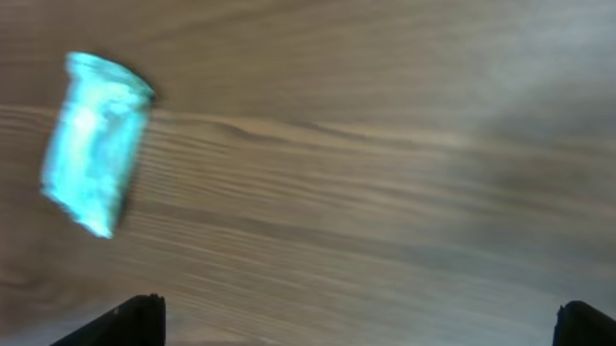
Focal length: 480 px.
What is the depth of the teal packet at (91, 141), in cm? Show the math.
Physical size ≈ 12.6 cm
Edge pixels: (70, 214), (114, 62)
Size in the image = √((114 - 70)² + (214 - 62)²) = 158 px
Distance from the camera = focal length × physical size / size in the image = 480 × 12.6 / 158 = 38.3 cm
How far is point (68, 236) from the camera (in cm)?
42.3
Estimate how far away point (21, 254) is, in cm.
45.3
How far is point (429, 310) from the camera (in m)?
0.29
